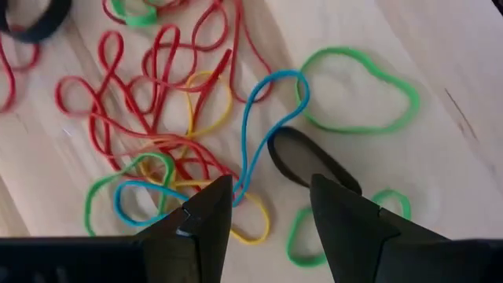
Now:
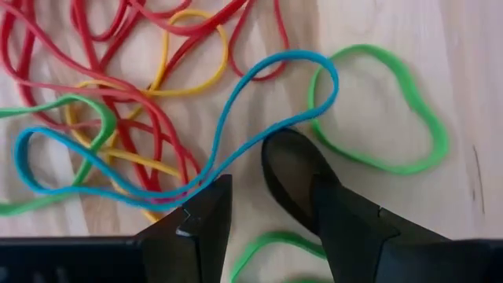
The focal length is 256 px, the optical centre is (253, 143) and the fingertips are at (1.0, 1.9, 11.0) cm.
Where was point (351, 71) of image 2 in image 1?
[322, 70]
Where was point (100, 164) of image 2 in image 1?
[172, 192]
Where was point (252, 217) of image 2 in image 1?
[287, 201]
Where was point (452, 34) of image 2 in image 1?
[391, 15]
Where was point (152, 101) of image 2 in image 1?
[192, 140]
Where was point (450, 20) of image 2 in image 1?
[385, 5]
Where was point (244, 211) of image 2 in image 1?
[280, 198]
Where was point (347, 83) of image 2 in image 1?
[322, 80]
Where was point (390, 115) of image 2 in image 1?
[365, 91]
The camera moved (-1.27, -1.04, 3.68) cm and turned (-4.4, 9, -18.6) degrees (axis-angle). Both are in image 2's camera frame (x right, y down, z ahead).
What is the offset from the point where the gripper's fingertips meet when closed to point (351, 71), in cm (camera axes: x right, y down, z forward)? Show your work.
Match in image 1: (322, 70)
Lens distortion: small
With the camera's turn undone = (322, 70) rotated by (4.4, -9, 18.6) degrees = (304, 71)
Shift in x = 304 − 351 = -47 px
Pixels from centre = 304 − 253 = 51 px
Depth = (focal length × move right − pixels from centre × move ahead) / shift = (256 × (-1.27) − 51 × 3.68) / (-47) = (-325.12 − 187.68) / (-47) = -512.8 / (-47) = 10.9 cm
Right of the camera = (x − centre x) × depth / focal length = (351 − 253) × 10.9 / 256 = 4.2 cm
Down from the camera = (y − centre y) × depth / focal length = (71 − 143) × 10.9 / 256 = -3.1 cm
Offset = (right, down, depth) − fingertips = (4.2, -3.1, 10.9) − (1.0, 1.9, 11.0) = (3.2, -5.0, -0.1) cm
Would the fingertips close on that exact spot? no
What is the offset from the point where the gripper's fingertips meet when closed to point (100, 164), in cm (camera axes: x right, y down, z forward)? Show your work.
Match in image 1: (172, 192)
Lens distortion: small
With the camera's turn undone = (172, 192) rotated by (4.4, -9, 18.6) degrees = (117, 138)
Shift in y = 138 − 164 = -26 px
Pixels from centre = 138 − 143 = -5 px
Depth = (focal length × move down − pixels from centre × move ahead) / shift = (256 × (-1.04) − (-5) × 3.68) / (-26) = (-266.24 − (-18.4)) / (-26) = -247.84 / (-26) = 9.5 cm
Right of the camera = (x − centre x) × depth / focal length = (100 − 253) × 9.5 / 256 = -5.7 cm
Down from the camera = (y − centre y) × depth / focal length = (164 − 143) × 9.5 / 256 = 0.8 cm
Offset = (right, down, depth) − fingertips = (-5.7, 0.8, 9.5) − (1.0, 1.9, 11.0) = (-6.7, -1.1, -1.5) cm
Would the fingertips close on that exact spot? no
